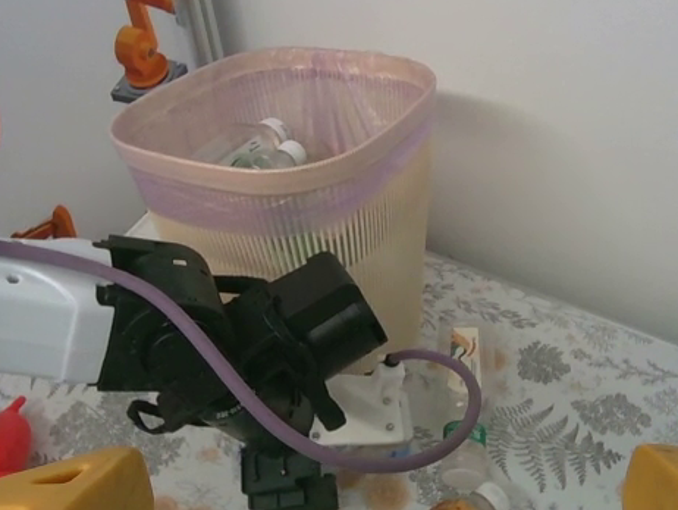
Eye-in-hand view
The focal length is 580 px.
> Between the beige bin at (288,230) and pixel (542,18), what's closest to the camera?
beige bin at (288,230)
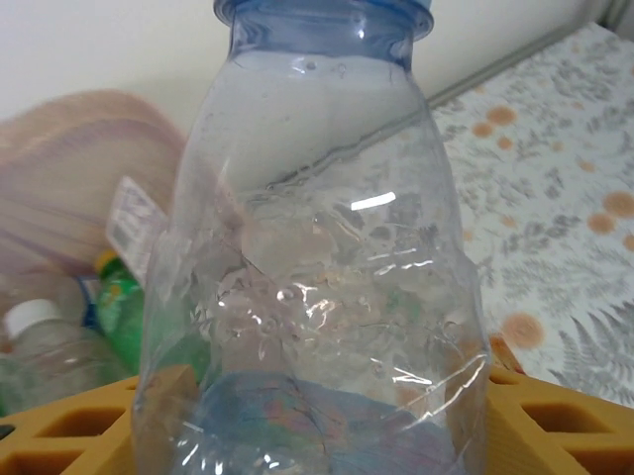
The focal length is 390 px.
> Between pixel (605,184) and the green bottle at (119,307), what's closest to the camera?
green bottle at (119,307)
